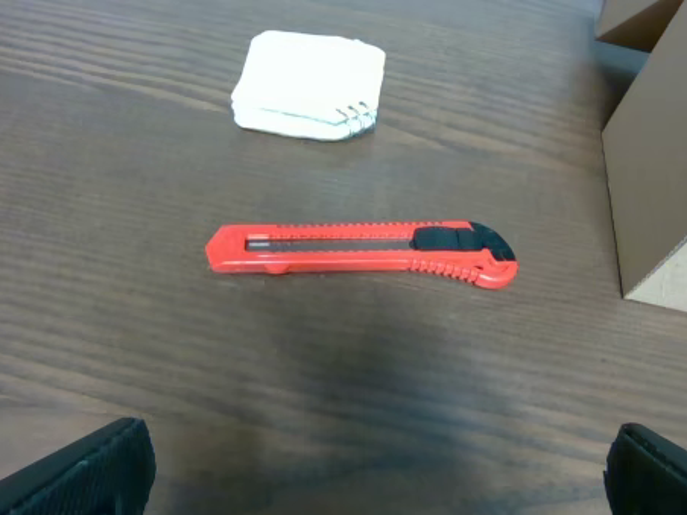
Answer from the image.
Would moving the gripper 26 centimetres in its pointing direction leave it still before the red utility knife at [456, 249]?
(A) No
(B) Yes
(A)
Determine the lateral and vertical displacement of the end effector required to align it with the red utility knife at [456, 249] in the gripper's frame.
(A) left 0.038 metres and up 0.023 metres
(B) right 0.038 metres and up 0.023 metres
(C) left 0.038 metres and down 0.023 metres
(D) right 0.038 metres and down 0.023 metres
(D)
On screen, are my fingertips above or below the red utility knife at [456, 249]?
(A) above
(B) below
(B)
